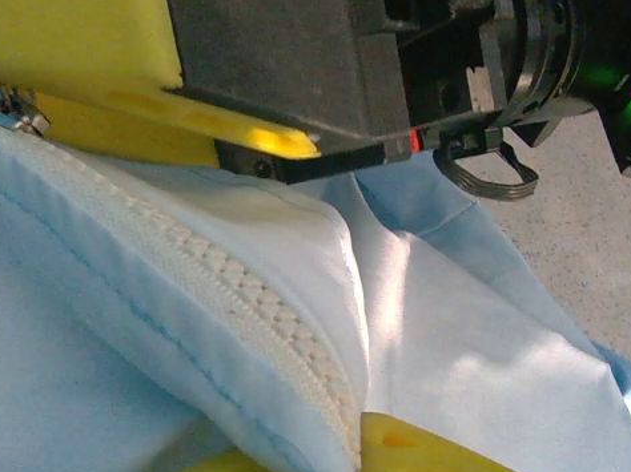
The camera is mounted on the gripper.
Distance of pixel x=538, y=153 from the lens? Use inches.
about 17.2 inches

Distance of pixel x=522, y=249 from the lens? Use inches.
about 13.5 inches

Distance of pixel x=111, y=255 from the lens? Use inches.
about 3.0 inches

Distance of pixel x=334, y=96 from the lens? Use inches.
about 3.5 inches

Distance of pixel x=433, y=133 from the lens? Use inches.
about 5.6 inches

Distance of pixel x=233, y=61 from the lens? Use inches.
about 3.0 inches

